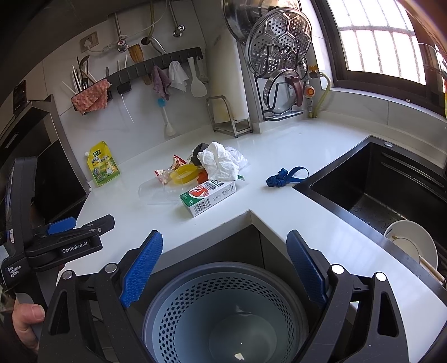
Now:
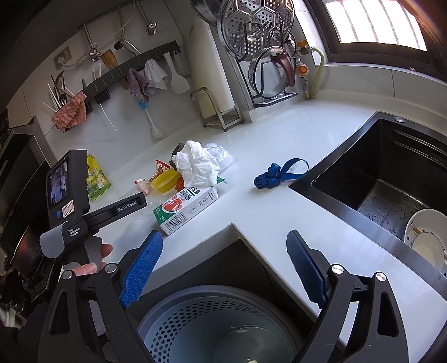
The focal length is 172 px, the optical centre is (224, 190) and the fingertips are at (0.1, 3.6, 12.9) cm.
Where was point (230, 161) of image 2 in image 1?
[245, 163]
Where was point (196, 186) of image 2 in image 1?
[220, 179]
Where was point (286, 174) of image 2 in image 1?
[291, 178]
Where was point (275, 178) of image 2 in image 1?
[283, 180]
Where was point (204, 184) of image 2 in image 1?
[227, 179]
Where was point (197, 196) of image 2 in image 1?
[221, 187]
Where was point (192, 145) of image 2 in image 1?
[217, 146]
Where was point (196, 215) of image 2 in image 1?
[218, 202]
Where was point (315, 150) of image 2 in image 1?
[313, 162]
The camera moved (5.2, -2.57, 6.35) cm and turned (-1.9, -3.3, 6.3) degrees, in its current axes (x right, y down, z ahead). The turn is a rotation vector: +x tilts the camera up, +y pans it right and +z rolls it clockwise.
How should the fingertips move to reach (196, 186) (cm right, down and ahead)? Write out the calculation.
In image 1: (220, 179)
Lens distortion: small
Corrected for the turn = (220, 179) rotated by (1.9, 3.3, -6.3) degrees = (228, 173)
Shift in x = 228 - 196 = 32 px
Pixels from centre = 228 - 224 = 4 px
Depth = (focal length · move right - pixels from centre · move ahead) / shift = (172 · 5.2 - 4 · 6.35) / 32 = (894.4 - 25.4) / 32 = 869 / 32 = 27.2 cm
Right of the camera = (x - centre x) · depth / focal length = (196 - 224) · 27.2 / 172 = -4.4 cm
Down from the camera = (y - centre y) · depth / focal length = (186 - 190) · 27.2 / 172 = -0.6 cm
Offset = (right, down, depth) - fingertips = (-4.4, -0.6, 27.2) - (0.1, 3.6, 12.9) = (-4.5, -4.2, 14.3) cm
Would the fingertips close on that exact spot? no
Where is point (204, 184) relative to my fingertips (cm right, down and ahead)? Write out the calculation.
In image 1: (227, 179)
Lens distortion: small
Corrected for the turn = (227, 179) rotated by (1.9, 3.3, -6.3) degrees = (235, 172)
Shift in x = 235 - 204 = 31 px
Pixels from centre = 235 - 224 = 11 px
Depth = (focal length · move right - pixels from centre · move ahead) / shift = (172 · 5.2 - 11 · 6.35) / 31 = (894.4 - 69.85) / 31 = 824.55 / 31 = 26.6 cm
Right of the camera = (x - centre x) · depth / focal length = (204 - 224) · 26.6 / 172 = -3.1 cm
Down from the camera = (y - centre y) · depth / focal length = (184 - 190) · 26.6 / 172 = -0.9 cm
Offset = (right, down, depth) - fingertips = (-3.1, -0.9, 26.6) - (0.1, 3.6, 12.9) = (-3.2, -4.5, 13.7) cm
Would the fingertips close on that exact spot? no
